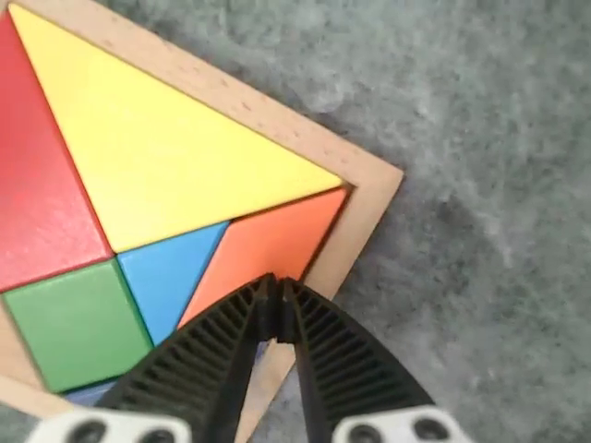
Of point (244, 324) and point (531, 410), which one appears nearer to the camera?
point (244, 324)

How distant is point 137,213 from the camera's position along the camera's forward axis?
126 mm

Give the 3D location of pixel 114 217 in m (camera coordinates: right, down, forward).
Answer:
(-0.053, 0.000, 0.126)

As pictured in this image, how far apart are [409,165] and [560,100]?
4.5 cm

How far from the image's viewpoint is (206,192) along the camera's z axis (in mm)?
124

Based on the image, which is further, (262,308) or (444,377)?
(444,377)

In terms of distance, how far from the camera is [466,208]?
0.13m

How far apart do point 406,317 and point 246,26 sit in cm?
10.1

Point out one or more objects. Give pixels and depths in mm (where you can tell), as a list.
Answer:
- red triangle (36,185)
- green square (74,333): 134 mm
- square wooden tray (365,216): 124 mm
- yellow triangle (165,156): 121 mm

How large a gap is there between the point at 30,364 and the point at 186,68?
107 millimetres

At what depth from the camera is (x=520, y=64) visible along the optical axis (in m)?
0.12

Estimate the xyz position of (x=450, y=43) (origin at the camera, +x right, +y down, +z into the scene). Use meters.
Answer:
(0.044, -0.048, 0.117)

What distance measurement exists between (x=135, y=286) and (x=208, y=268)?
2.3 cm

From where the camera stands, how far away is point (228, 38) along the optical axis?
11.9 centimetres

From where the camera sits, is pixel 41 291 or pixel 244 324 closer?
pixel 244 324

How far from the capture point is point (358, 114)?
0.12 m

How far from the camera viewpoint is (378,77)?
0.390 feet

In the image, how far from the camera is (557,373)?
0.14m
